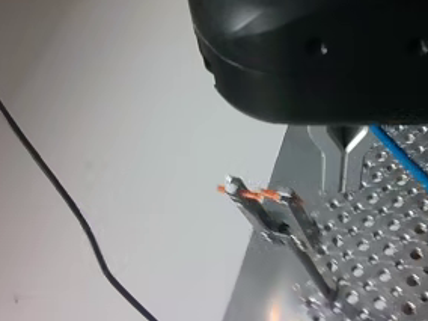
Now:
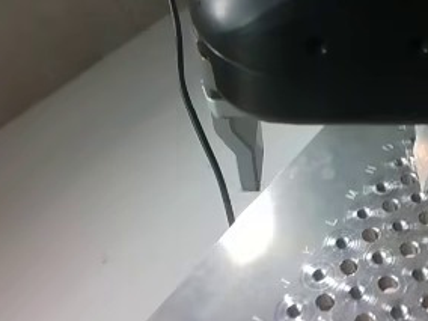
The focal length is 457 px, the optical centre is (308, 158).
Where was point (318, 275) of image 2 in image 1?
out of view
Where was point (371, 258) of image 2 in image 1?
out of view
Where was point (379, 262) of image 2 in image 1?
out of view
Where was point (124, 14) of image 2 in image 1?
out of view
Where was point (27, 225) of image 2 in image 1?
out of view
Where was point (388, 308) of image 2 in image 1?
out of view
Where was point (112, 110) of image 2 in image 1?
out of view
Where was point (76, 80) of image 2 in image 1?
out of view
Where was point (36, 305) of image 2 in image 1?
out of view
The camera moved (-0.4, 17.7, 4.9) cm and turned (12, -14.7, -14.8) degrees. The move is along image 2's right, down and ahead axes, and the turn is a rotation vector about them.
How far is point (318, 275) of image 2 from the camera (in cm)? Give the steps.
Same point in image 1: out of view, so can't triangulate
Depth by eye ≈ 21.0 cm
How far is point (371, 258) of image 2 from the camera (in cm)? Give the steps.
Same point in image 1: out of view, so can't triangulate
Depth by eye ≈ 20.9 cm
